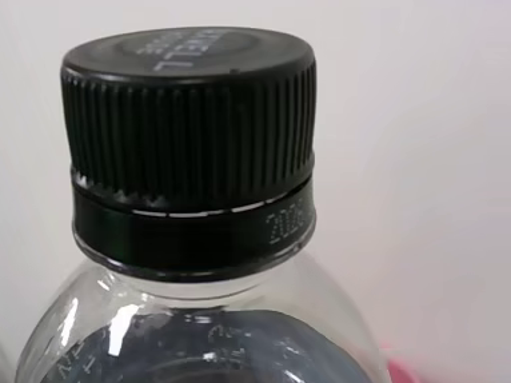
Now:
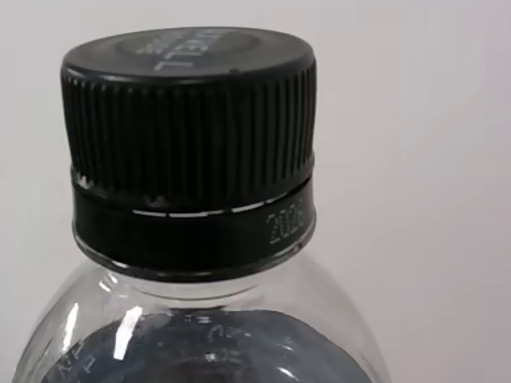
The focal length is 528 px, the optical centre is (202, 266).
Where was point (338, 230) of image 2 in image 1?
[328, 185]
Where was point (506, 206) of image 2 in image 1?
[413, 166]
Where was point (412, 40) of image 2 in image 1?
[363, 81]
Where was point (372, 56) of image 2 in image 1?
[344, 88]
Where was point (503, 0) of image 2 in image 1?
[404, 64]
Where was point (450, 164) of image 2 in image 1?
[385, 145]
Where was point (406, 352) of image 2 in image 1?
[369, 256]
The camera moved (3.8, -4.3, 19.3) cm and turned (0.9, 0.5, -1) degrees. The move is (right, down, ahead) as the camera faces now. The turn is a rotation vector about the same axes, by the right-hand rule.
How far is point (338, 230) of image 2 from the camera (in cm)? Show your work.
Same point in image 1: (328, 185)
Lens distortion: small
Corrected for the turn = (328, 185) rotated by (-0.9, -0.5, 1) degrees = (324, 196)
Disparity in y = 196 − 230 = -34 px
Pixels from centre = 196 − 266 = -70 px
Depth = (focal length × move down − pixels from centre × move ahead) / disparity = (528 × (-4.3) − (-70) × 19.3) / (-34) = (-2270.4 − (-1351)) / (-34) = -919.4 / (-34) = 27.0 cm
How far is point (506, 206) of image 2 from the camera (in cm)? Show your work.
Same point in image 1: (413, 166)
Lens distortion: small
Corrected for the turn = (413, 166) rotated by (-0.9, -0.5, 1) degrees = (409, 179)
Disparity in x = 409 − 506 = -97 px
Pixels from centre = 409 − 202 = 207 px
Depth = (focal length × move right − pixels from centre × move ahead) / disparity = (528 × 3.8 − 207 × 19.3) / (-97) = (2006.4 − 3995.1) / (-97) = -1988.7 / (-97) = 20.5 cm
